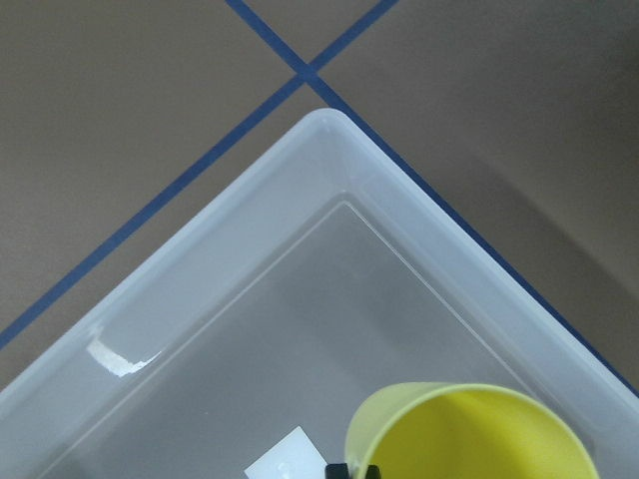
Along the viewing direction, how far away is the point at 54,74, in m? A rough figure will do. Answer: approx. 0.37 metres
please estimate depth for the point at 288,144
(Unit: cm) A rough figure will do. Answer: approx. 22 centimetres
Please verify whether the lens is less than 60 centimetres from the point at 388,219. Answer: yes
